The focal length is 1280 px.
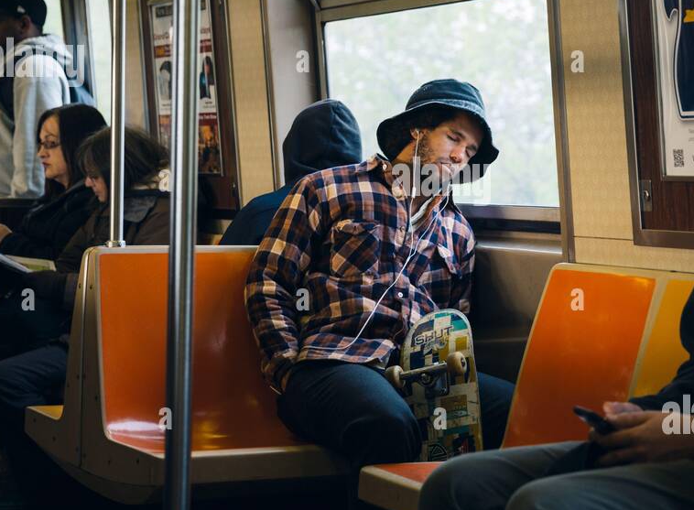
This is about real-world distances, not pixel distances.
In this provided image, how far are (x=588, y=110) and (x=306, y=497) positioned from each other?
4.92ft

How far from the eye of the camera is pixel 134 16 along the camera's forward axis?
6.66 m

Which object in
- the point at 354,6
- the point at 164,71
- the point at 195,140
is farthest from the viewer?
the point at 164,71

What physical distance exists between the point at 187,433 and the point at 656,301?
126 cm

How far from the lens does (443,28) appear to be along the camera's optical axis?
4.72 meters

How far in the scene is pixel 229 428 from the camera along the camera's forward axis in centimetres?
375

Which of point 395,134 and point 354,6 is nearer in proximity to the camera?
point 395,134

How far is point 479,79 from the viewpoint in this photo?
4519 mm

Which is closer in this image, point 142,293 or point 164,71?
point 142,293

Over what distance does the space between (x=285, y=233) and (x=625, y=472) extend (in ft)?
5.05

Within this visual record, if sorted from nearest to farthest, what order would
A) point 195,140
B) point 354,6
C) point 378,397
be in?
point 195,140, point 378,397, point 354,6

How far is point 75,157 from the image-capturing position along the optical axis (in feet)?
17.6

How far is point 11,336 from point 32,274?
1.20 ft

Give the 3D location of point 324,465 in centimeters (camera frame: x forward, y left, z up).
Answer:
(337, 6, -55)

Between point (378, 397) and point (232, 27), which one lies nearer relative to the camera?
point (378, 397)

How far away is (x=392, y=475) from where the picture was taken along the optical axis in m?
3.07

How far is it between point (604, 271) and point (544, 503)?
1085 mm

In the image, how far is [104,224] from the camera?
4.97 m

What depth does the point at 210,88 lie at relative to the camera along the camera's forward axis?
5.94m

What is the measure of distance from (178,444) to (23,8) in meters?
4.11

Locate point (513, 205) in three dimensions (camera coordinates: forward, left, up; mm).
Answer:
(4393, -575, 171)

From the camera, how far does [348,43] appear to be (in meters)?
5.35

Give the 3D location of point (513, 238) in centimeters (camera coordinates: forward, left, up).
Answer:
(438, -57, 6)
